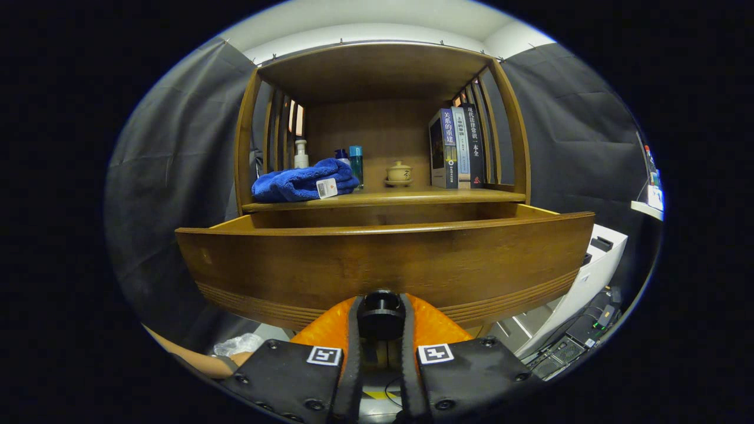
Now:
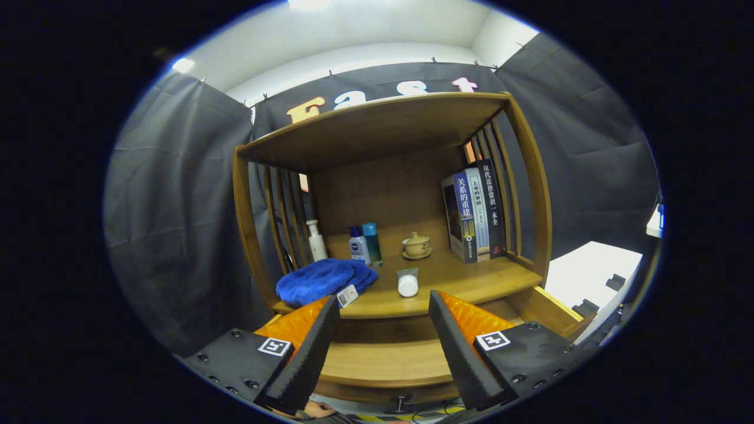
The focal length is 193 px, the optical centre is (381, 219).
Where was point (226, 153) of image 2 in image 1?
[227, 98]
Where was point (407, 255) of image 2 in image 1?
[389, 180]
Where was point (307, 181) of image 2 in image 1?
[303, 114]
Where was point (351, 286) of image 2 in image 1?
[332, 180]
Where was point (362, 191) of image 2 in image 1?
[353, 125]
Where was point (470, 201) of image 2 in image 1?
[454, 130]
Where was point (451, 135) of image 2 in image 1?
[442, 84]
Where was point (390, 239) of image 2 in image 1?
[374, 169]
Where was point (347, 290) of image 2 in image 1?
[327, 181]
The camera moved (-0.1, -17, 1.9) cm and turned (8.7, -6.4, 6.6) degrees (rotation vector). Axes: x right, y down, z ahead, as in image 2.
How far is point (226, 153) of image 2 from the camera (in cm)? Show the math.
Same point in image 1: (227, 98)
Lens distortion: too large to triangulate
Estimated depth ≈ 85.9 cm
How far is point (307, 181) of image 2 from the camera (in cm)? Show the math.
Same point in image 1: (303, 114)
Lens distortion: too large to triangulate
Estimated depth ≈ 64.6 cm
